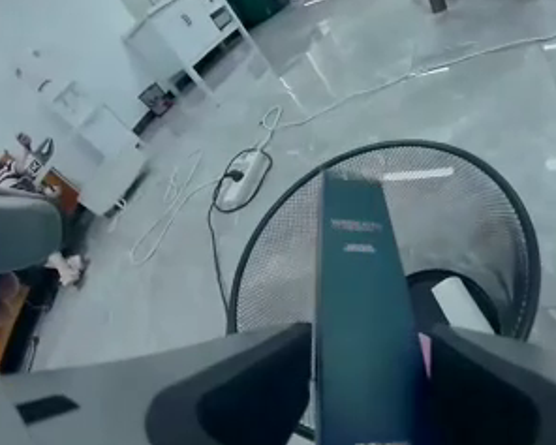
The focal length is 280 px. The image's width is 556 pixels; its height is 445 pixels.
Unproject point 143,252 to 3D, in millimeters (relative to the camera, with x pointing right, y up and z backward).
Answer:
(-500, -115, -1083)

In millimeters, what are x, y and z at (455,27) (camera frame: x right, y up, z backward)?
(588, 700, -729)

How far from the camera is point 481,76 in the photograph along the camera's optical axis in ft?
1.757

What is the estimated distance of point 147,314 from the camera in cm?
84.3

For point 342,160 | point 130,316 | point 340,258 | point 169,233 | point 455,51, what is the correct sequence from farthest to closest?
1. point 169,233
2. point 130,316
3. point 455,51
4. point 342,160
5. point 340,258

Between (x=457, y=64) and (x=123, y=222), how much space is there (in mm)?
1576

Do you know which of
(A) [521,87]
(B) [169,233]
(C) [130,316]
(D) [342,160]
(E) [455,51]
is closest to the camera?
(D) [342,160]

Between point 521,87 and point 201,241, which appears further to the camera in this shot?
point 201,241

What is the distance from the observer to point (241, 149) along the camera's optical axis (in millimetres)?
1068

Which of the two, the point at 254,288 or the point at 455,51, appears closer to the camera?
the point at 254,288

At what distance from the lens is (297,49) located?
58.76 inches

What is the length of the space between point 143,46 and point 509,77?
296.0cm

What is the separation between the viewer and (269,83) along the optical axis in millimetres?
1355

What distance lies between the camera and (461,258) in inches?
14.86

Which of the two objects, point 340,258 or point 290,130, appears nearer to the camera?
point 340,258

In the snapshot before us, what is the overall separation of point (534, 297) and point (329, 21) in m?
1.953

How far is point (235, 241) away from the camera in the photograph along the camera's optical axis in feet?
2.496

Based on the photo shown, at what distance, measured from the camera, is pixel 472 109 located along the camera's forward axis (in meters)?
0.504

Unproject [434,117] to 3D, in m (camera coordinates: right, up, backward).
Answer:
(0.357, 0.247, -0.564)

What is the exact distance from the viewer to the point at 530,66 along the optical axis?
17.73 inches

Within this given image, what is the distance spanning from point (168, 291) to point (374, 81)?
89.0cm

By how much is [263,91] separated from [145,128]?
6.031 feet

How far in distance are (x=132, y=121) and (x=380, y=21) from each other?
255.9 centimetres
